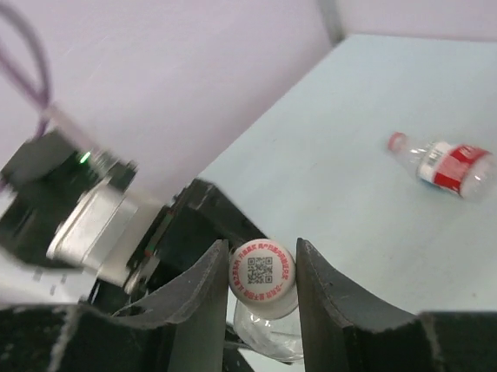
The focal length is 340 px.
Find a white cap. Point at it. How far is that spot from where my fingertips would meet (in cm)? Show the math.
Where the fingertips would meet: pixel (262, 248), depth ≈ 14.9 cm
White cap: pixel (262, 270), depth ≈ 13.7 cm
Ahead = object depth - fingertip depth = 13.7 - 14.9 = -1.2 cm
Right of the fingertips ≈ 0.0 cm
Down from the fingertips ≈ 0.8 cm
Distance = sqrt(ahead^2 + right^2 + down^2) = sqrt((-1.2)^2 + 0.0^2 + 0.8^2) = 1.4 cm
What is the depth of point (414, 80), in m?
0.648
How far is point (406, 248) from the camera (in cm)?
45.5
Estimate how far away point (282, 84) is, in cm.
87.5
